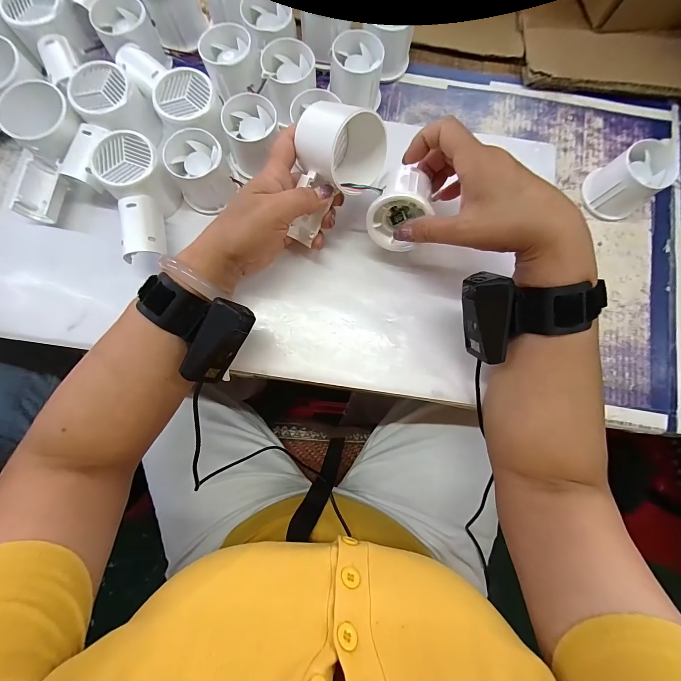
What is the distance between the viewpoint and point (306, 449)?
53.9 cm

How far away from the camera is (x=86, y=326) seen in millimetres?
308

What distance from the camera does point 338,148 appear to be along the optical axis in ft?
0.946

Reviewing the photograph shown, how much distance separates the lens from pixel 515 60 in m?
0.360

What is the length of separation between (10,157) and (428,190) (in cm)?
43.0

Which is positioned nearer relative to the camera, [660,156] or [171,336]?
[171,336]

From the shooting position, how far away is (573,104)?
35.8cm

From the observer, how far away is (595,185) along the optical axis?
1.078 ft

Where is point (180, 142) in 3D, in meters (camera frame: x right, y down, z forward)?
(-0.147, -0.182, 0.293)

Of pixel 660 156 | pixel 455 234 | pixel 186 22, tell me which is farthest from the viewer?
pixel 186 22

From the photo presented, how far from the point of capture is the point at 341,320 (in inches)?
12.42

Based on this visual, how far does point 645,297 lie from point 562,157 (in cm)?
17.2

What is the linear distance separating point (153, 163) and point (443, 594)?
0.406m

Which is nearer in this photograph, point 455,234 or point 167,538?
point 455,234

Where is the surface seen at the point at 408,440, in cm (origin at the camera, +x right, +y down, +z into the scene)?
(9.5, 13.9, 44.2)

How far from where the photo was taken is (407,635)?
0.189 metres

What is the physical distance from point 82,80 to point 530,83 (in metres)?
0.450

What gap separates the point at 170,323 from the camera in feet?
0.823

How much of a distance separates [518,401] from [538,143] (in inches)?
11.39

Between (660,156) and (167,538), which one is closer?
(660,156)

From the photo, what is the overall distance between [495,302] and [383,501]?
1.028 feet

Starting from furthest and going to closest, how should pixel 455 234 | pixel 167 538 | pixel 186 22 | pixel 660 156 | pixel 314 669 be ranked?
1. pixel 167 538
2. pixel 186 22
3. pixel 660 156
4. pixel 455 234
5. pixel 314 669

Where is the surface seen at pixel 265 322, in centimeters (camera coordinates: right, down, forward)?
(-7.3, -1.8, 31.3)
